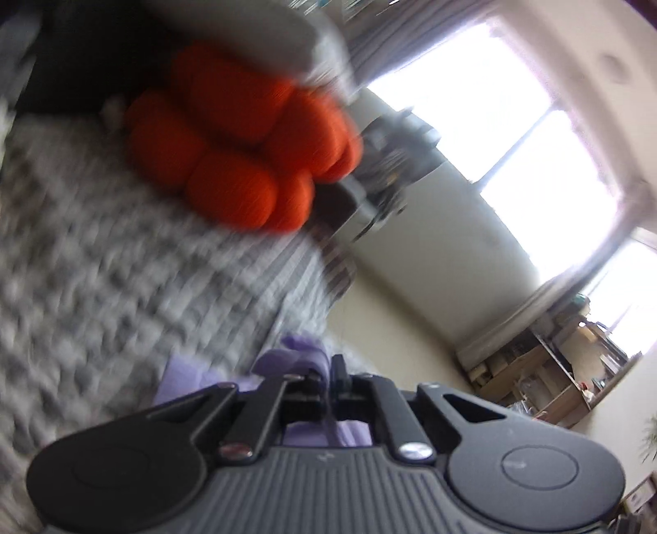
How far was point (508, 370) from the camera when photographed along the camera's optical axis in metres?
2.119

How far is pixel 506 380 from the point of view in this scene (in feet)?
7.063

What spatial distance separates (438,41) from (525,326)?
2.236 metres

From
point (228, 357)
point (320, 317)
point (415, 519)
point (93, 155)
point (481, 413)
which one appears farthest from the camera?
point (320, 317)

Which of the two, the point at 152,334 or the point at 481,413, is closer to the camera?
the point at 481,413

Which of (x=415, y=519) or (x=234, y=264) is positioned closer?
(x=415, y=519)

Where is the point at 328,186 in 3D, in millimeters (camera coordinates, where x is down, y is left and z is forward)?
(-230, -8, 659)

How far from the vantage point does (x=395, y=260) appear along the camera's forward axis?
224.8 centimetres

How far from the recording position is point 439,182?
2.010 metres

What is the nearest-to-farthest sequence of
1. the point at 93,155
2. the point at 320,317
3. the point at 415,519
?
the point at 415,519
the point at 93,155
the point at 320,317

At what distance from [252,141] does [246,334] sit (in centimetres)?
26.0

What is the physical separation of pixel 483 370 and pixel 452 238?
108.6 cm

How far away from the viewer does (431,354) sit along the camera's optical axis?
6.930 feet

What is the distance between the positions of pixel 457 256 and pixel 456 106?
1.161 metres

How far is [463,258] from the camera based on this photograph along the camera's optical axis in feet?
7.201

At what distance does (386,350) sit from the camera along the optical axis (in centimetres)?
161.0

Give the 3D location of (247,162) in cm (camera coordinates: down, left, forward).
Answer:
(-17.3, 10.6, 38.6)

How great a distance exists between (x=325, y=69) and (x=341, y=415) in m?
0.403

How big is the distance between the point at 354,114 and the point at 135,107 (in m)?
1.829

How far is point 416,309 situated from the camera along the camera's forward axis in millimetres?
2377

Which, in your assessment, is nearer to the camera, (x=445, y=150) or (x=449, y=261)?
(x=445, y=150)

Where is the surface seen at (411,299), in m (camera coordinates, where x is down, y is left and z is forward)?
(0.077, -0.674, 2.350)

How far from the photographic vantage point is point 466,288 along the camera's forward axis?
89.47 inches
